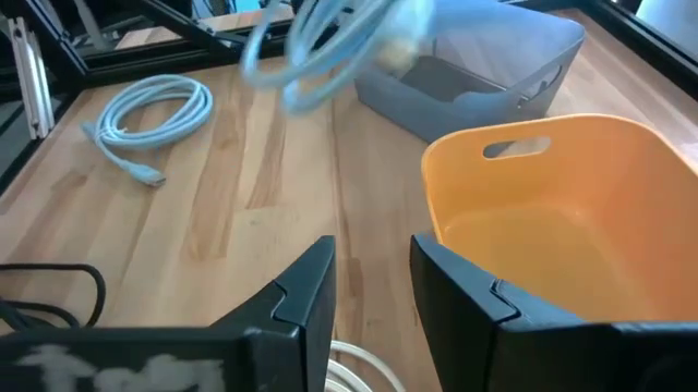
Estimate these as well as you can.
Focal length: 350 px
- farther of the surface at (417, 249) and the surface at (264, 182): the surface at (264, 182)
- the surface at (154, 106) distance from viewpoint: 18 inches
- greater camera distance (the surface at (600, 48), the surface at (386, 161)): the surface at (600, 48)
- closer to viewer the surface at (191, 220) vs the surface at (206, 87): the surface at (191, 220)
